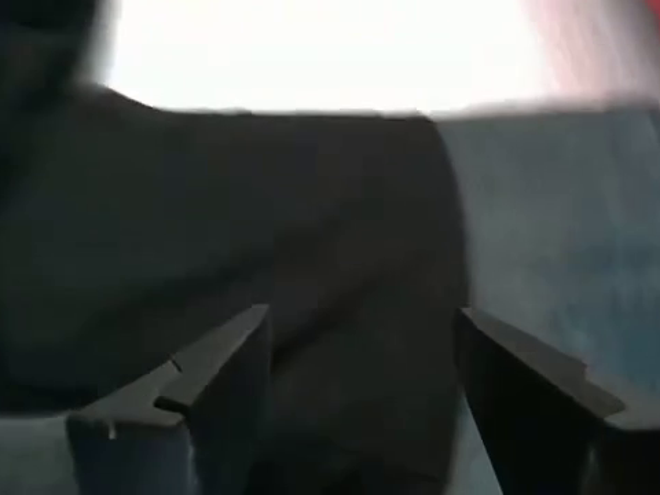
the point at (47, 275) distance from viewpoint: 16 cm.
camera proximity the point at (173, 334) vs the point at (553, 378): The point at (553, 378).
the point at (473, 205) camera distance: 18 cm.
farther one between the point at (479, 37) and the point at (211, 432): The point at (479, 37).
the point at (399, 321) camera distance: 18 cm.
